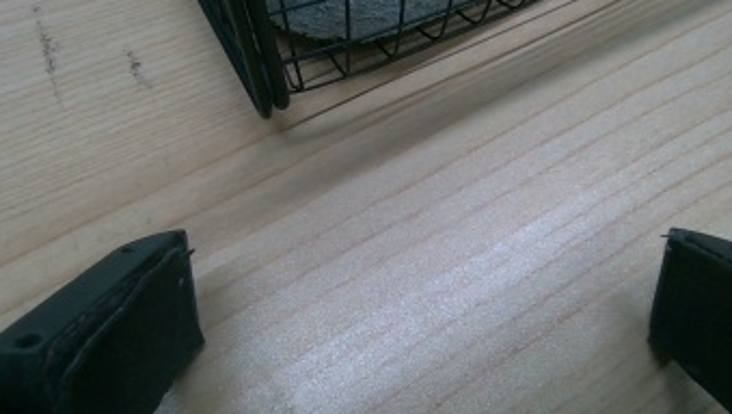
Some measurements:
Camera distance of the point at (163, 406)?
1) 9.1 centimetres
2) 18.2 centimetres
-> 1
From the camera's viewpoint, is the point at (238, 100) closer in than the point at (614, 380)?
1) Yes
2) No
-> 2
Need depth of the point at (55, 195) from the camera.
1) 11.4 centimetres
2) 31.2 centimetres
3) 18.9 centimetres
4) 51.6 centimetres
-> 1
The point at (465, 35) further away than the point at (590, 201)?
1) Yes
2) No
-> 1
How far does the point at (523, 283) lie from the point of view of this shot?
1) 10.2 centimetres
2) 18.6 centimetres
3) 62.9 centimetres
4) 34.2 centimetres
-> 1
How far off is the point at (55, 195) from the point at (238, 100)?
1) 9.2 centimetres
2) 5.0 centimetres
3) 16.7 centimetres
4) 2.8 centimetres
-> 2
